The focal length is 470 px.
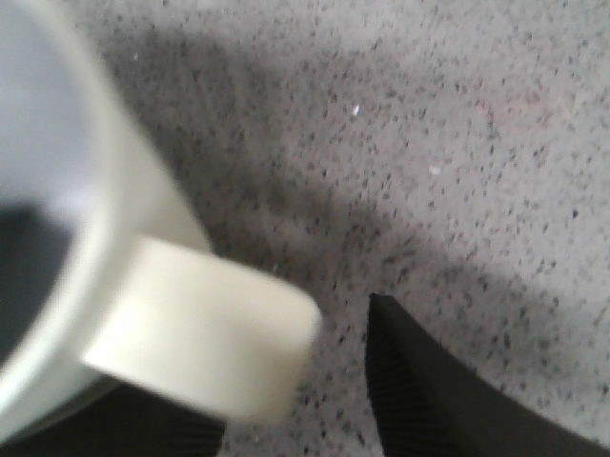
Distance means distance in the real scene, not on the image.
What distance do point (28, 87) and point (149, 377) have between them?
0.101 m

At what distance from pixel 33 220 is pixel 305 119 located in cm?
9.8

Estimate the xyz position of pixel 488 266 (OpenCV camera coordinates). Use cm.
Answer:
(6.0, 1.6, 15.3)

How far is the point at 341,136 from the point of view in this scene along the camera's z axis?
170mm

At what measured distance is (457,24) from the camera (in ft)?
0.612

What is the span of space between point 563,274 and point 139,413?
0.445ft

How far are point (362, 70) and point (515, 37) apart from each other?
6.1 centimetres

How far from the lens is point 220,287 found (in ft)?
0.228

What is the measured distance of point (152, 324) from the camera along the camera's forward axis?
0.068m

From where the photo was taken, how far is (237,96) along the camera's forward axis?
17.7 centimetres

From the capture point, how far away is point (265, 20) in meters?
0.187

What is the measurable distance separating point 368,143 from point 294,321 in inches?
4.40

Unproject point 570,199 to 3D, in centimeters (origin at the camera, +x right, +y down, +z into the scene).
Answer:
(9.1, -0.6, 16.1)

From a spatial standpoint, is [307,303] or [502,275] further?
[502,275]

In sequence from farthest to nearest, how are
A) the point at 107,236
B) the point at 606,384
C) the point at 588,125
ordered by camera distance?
the point at 588,125 > the point at 606,384 > the point at 107,236

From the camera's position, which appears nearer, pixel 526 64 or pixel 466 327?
pixel 466 327

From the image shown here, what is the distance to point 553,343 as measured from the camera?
14.4 centimetres

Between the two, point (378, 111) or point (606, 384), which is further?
point (378, 111)

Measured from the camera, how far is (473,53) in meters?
0.182

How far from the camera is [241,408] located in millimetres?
67

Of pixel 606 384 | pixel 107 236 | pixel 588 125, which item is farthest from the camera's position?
pixel 588 125

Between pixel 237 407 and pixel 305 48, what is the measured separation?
0.149 meters

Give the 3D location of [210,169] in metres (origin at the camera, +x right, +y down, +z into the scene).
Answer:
(-0.033, -0.017, 0.167)
